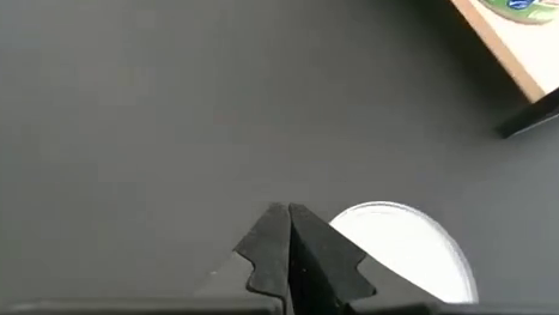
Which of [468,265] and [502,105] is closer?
[468,265]

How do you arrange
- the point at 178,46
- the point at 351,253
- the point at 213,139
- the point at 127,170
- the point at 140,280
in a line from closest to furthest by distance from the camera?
the point at 351,253
the point at 140,280
the point at 127,170
the point at 213,139
the point at 178,46

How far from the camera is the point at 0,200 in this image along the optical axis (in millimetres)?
202

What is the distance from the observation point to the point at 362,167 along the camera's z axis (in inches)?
10.44

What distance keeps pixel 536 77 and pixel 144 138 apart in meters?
0.26

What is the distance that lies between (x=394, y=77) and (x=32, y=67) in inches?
10.12

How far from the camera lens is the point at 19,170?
0.21m

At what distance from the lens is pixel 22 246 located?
0.20 meters

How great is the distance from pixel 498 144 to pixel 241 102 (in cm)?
19.6

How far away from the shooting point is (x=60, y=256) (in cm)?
19.8

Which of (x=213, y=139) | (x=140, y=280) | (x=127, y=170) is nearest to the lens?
(x=140, y=280)

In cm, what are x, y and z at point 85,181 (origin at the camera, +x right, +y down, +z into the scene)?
(-11.2, 1.4, 21.7)

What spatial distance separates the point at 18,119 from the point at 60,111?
0.02m

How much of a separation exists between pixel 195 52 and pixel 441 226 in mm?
204

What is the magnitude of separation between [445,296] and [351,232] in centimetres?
5.8

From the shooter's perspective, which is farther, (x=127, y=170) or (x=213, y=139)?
(x=213, y=139)

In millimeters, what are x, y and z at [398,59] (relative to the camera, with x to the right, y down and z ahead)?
(94, -79, 315)

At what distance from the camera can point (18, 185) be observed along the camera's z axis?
0.21 m

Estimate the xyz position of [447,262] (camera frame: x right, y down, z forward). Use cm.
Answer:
(8.9, 5.6, 21.4)

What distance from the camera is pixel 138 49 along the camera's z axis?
0.26 metres

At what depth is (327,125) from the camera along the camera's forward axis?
0.894 feet

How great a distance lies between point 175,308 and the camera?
3.4 centimetres

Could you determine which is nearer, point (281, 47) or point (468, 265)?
point (468, 265)
